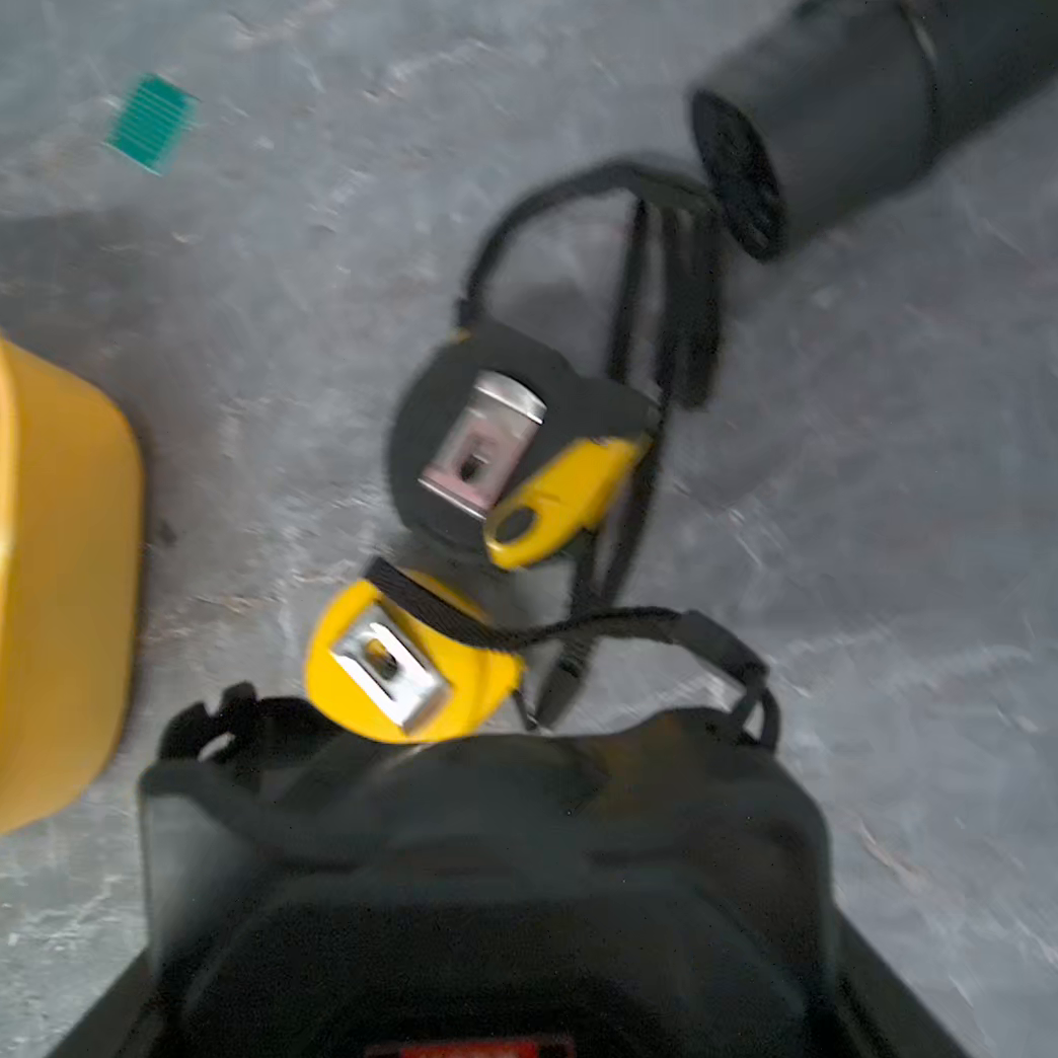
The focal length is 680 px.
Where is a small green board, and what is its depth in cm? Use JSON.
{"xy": [156, 120], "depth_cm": 26.1}
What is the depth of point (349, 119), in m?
0.24
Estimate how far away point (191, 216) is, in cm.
25.3
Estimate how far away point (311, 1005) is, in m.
0.06
